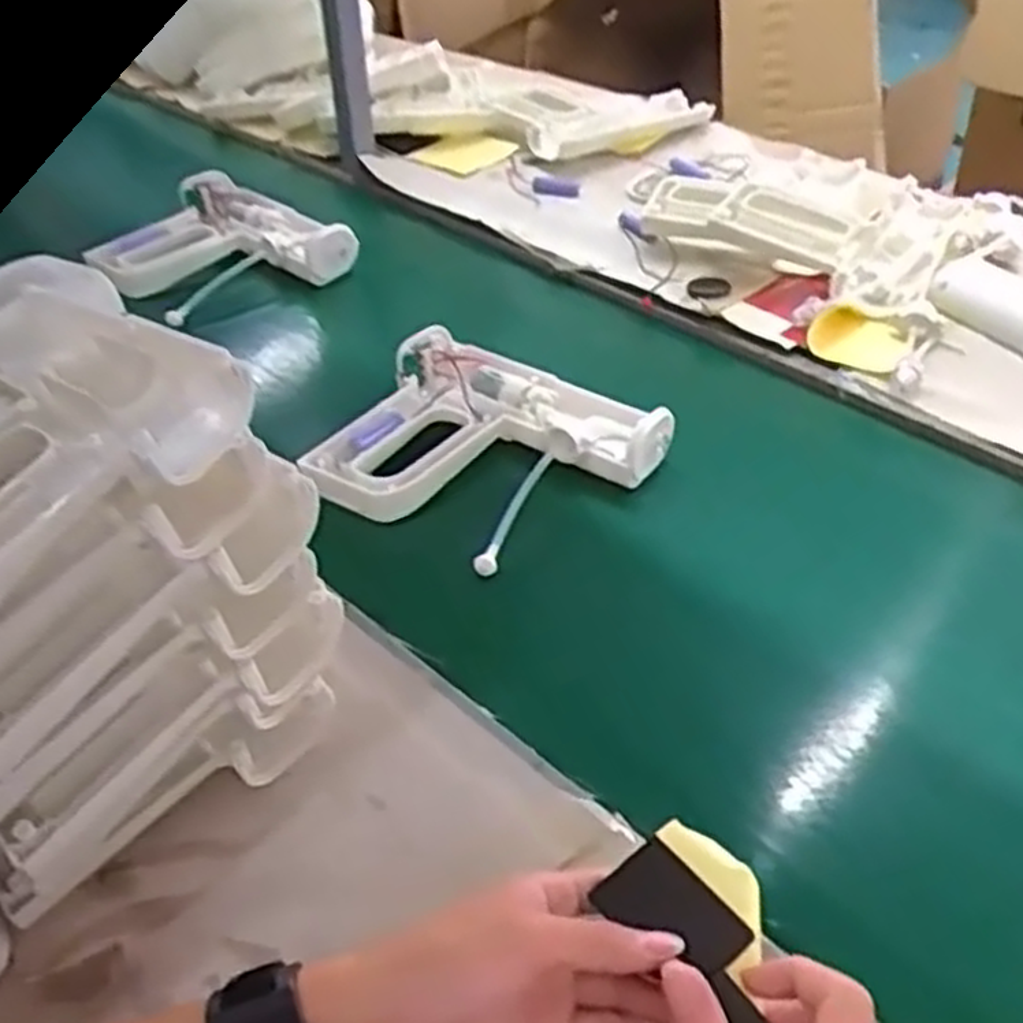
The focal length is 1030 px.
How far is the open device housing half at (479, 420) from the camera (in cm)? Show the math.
Opposite edges: (395, 351), (649, 477)
Actual size ≈ 20.0 cm
Size in the image = √((649 − 395)² + (477 − 351)²) = 284 px
Distance = focal length × actual size / size in the image = 1030 × 20.0 / 284 = 72.5 cm
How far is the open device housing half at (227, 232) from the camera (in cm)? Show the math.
Opposite edges: (117, 289), (345, 224)
Actual size ≈ 22.2 cm
Size in the image = √((345 − 117)² + (289 − 224)²) = 237 px
Distance = focal length × actual size / size in the image = 1030 × 22.2 / 237 = 96.5 cm
